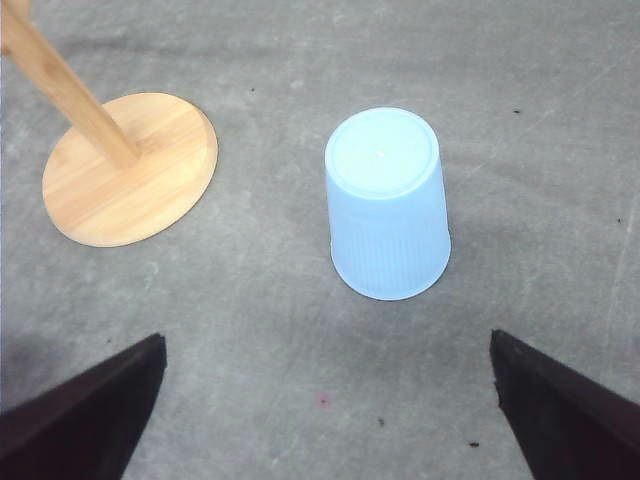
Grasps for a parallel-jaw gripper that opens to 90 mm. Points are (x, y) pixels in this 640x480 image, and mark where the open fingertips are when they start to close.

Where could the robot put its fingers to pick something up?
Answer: [[312, 202], [462, 191]]

